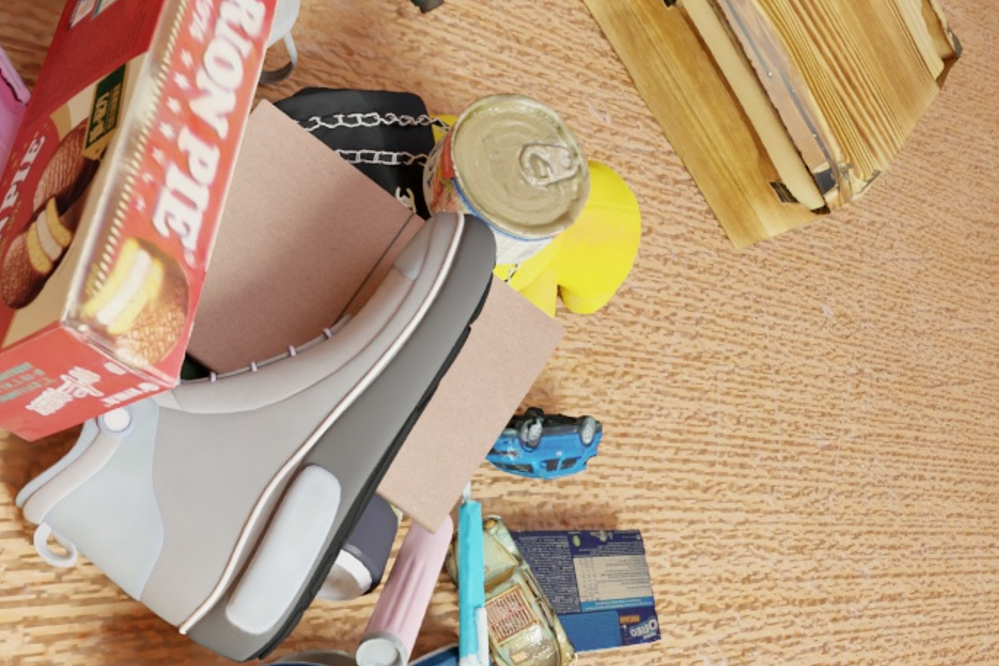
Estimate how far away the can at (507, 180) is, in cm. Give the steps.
Edges: (448, 129), (570, 226)
Real span parallel to the image plane ≈ 8.7 cm
Apparent span = √((570 − 448)² + (226 − 129)²) = 156 px
Focal length ≈ 1340 px
Distance from the camera = focal length × real span / apparent span = 1340 × 8.7 / 156 = 74.7 cm
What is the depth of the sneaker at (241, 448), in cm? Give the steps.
Edges: (455, 212), (198, 644)
Real span parallel to the image plane ≈ 24.6 cm
Apparent span = √((455 − 198)² + (644 − 212)²) = 503 px
Distance from the camera = focal length × real span / apparent span = 1340 × 24.6 / 503 = 65.5 cm
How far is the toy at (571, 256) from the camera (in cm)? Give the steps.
Edges: (629, 186), (530, 300)
Real span parallel to the image plane ≈ 10.1 cm
Apparent span = √((629 − 530)² + (300 − 186)²) = 151 px
Distance from the camera = focal length × real span / apparent span = 1340 × 10.1 / 151 = 89.6 cm
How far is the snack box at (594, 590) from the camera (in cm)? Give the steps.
Edges: (517, 546), (644, 546)
Real span parallel to the image plane ≈ 8.4 cm
Apparent span = 644 − 517 = 127 px
Distance from the camera = focal length × real span / apparent span = 1340 × 8.4 / 127 = 88.6 cm
